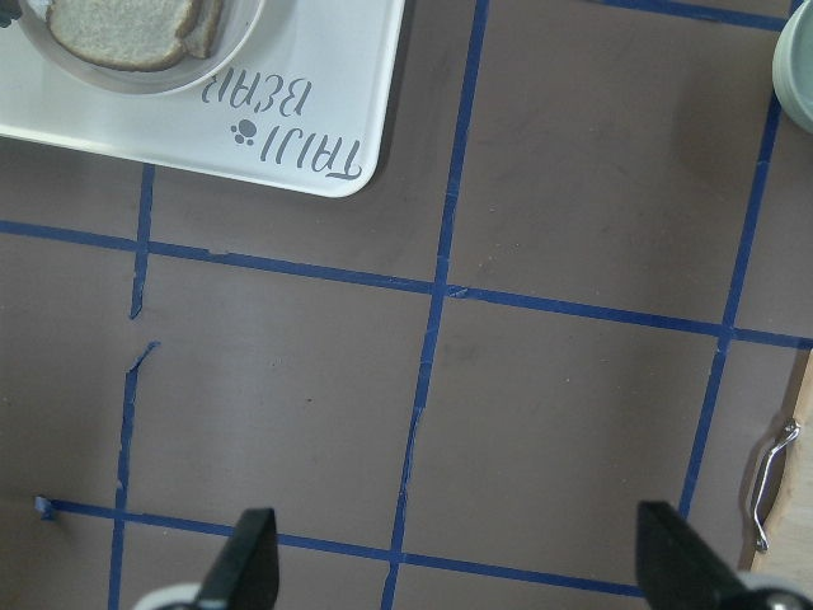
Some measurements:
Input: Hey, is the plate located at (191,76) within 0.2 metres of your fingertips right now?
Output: Nope
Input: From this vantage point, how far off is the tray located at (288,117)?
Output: 0.463 metres
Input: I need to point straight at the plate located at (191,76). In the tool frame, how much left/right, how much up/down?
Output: Left by 0.184 metres, then up by 0.209 metres
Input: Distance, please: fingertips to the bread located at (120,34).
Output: 0.427 metres
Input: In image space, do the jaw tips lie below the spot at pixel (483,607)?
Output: Nope
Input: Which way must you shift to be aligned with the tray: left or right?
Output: Left
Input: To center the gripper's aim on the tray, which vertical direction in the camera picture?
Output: Up
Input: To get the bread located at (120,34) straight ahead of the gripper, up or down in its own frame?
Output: Up
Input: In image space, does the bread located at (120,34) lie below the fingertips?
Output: Nope
